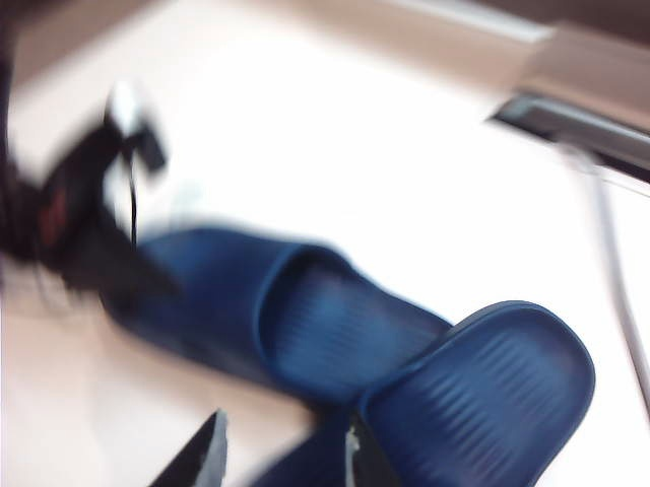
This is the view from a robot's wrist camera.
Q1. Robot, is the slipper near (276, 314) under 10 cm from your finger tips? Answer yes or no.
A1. no

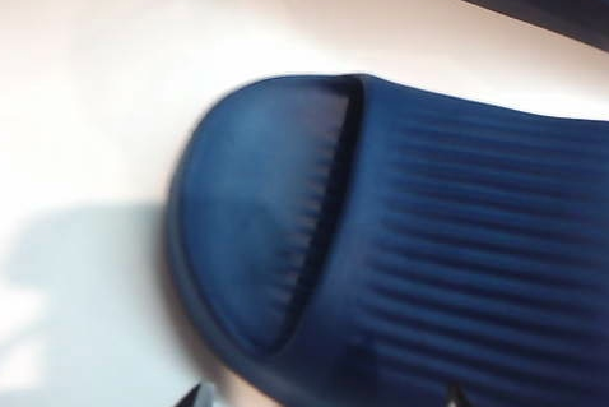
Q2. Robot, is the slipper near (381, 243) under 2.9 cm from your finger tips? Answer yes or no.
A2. no

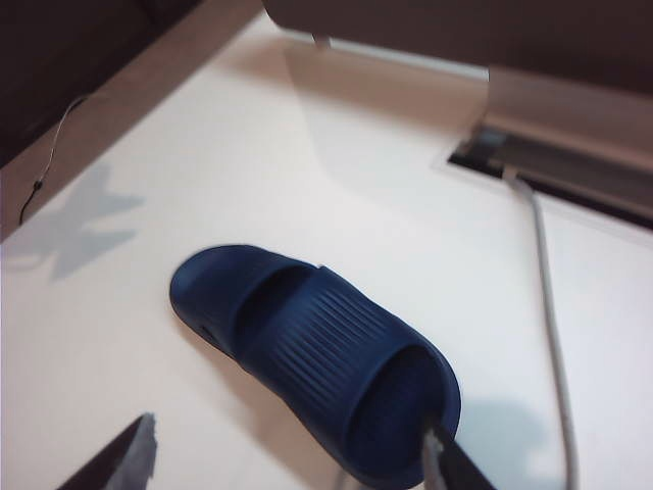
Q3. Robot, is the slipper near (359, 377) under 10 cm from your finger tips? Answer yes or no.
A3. no

